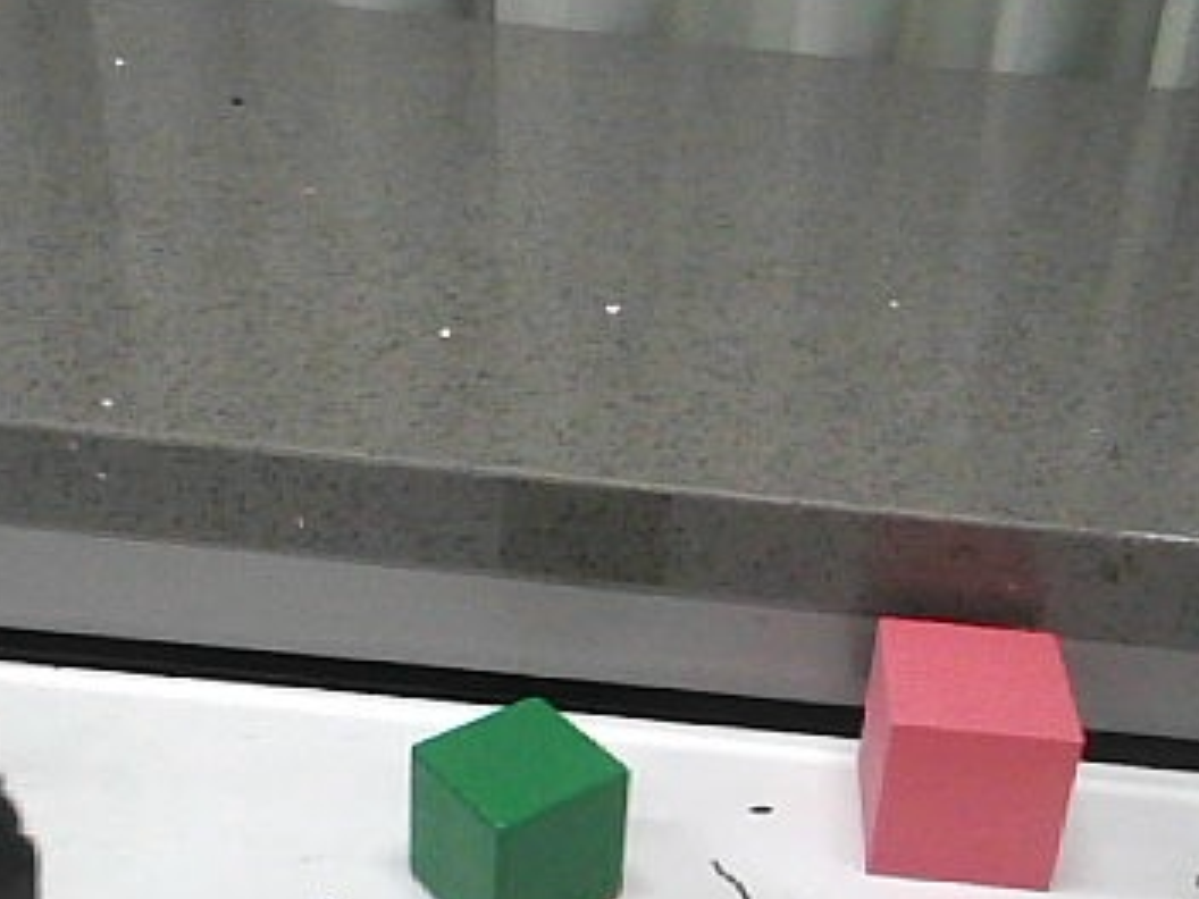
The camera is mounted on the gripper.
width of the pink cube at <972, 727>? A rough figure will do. It's about 65 millimetres across.
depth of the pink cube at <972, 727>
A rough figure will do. 507 millimetres.
